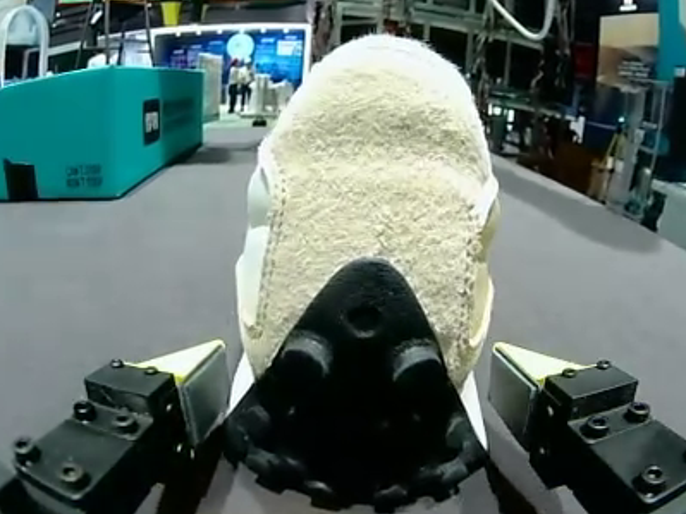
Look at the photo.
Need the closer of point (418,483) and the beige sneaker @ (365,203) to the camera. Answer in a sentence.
The beige sneaker @ (365,203) sits closer.

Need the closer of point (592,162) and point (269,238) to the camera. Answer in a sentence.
Point (269,238) sits closer.

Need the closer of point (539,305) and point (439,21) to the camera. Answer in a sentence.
Point (539,305) sits closer.

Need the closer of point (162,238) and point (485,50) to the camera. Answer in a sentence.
Point (162,238) sits closer.

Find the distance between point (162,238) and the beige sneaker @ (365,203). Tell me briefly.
About 242mm.

